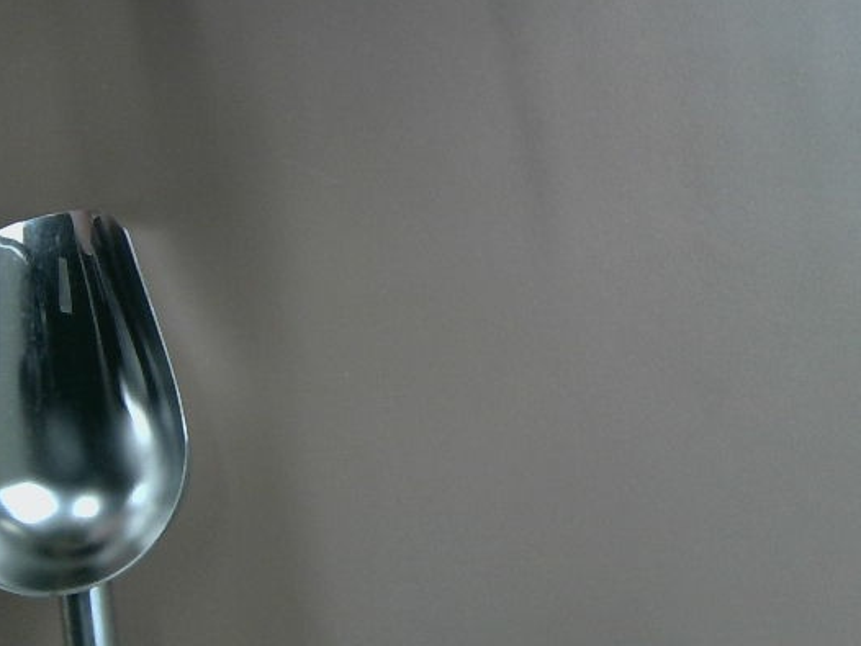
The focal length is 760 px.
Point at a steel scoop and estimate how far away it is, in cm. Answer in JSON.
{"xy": [63, 442], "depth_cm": 30.4}
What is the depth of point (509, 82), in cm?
33.3
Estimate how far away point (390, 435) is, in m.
0.33
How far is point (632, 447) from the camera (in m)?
0.34
